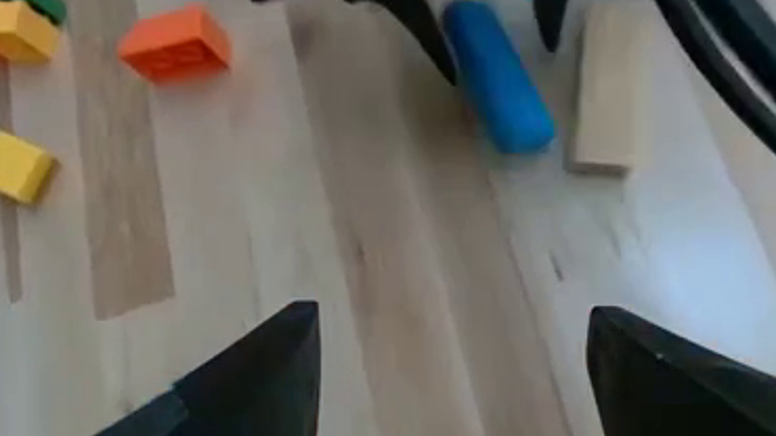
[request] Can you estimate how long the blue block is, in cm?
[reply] 8.1 cm
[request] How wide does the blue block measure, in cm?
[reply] 2.7 cm
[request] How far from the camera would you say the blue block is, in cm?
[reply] 30.2 cm
